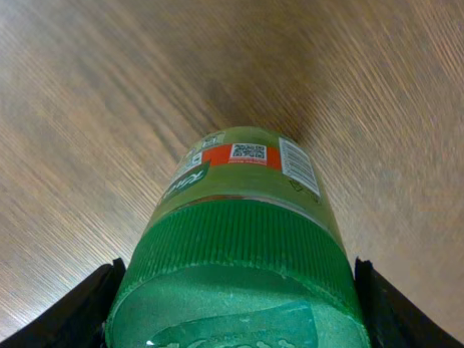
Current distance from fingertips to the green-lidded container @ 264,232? ~27 mm
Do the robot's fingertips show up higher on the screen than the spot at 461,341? yes
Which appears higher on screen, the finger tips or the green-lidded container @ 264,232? the green-lidded container @ 264,232
